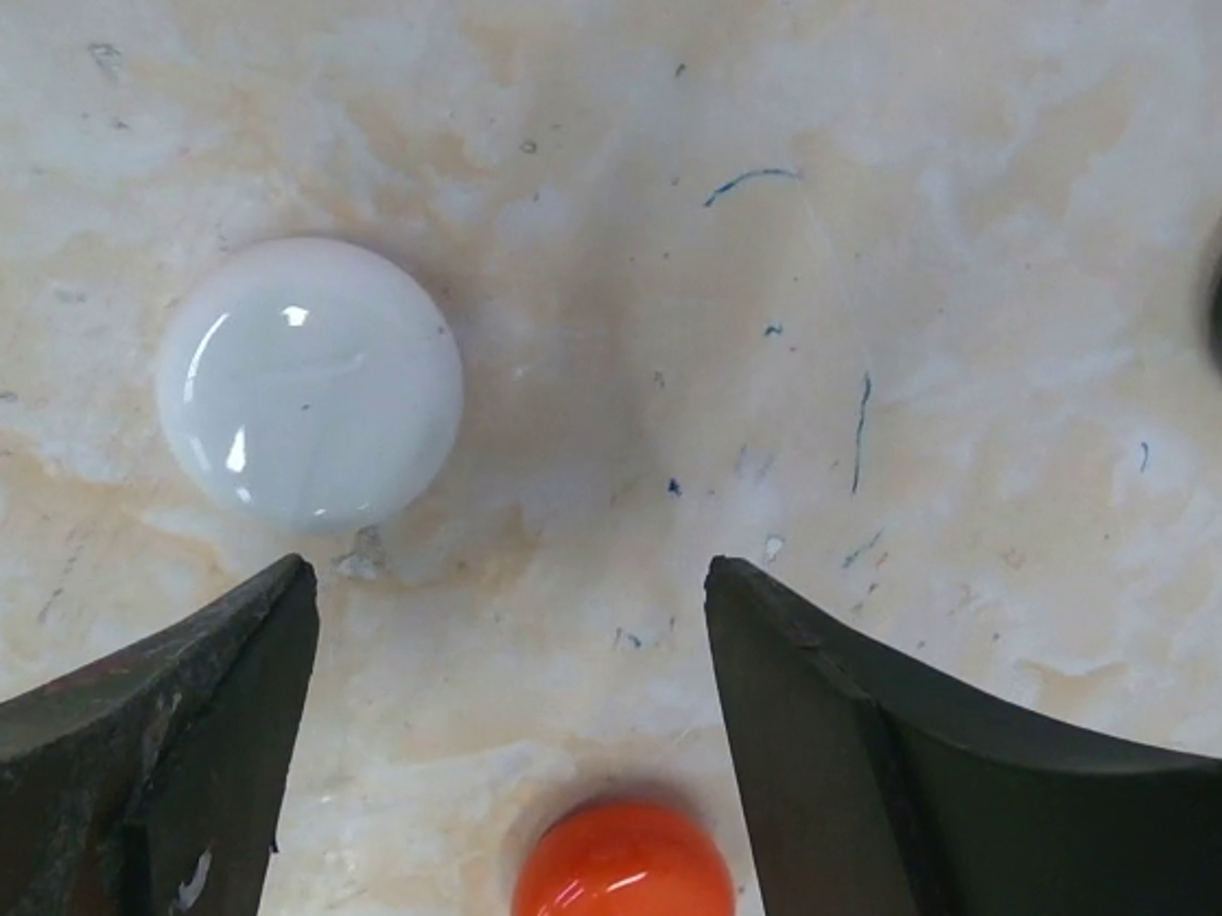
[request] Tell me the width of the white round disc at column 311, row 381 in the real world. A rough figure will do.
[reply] 5 cm
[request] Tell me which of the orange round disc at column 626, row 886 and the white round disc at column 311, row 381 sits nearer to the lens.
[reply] the white round disc
